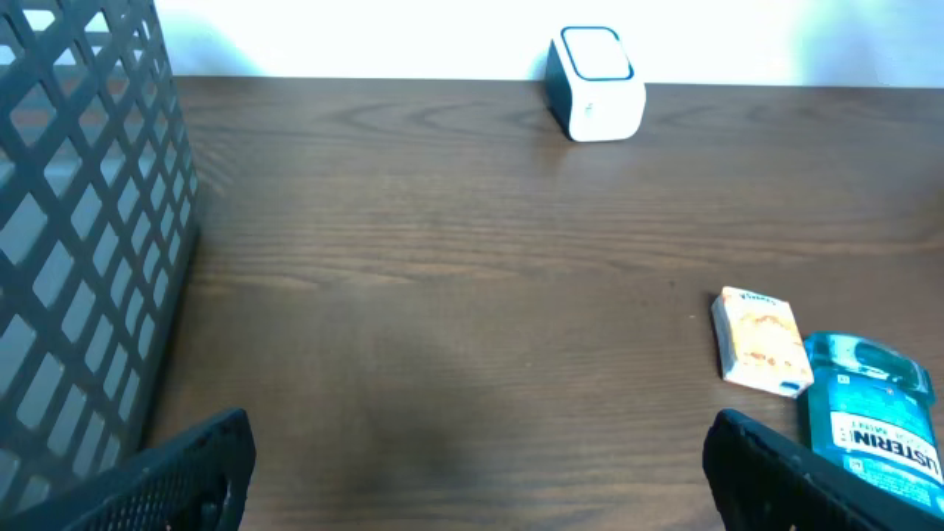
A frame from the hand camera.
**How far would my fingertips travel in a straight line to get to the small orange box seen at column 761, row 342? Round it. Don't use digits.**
Thirty-one centimetres.

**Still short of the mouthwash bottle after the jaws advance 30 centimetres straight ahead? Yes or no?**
No.

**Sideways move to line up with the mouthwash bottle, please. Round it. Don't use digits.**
Right twenty-four centimetres.

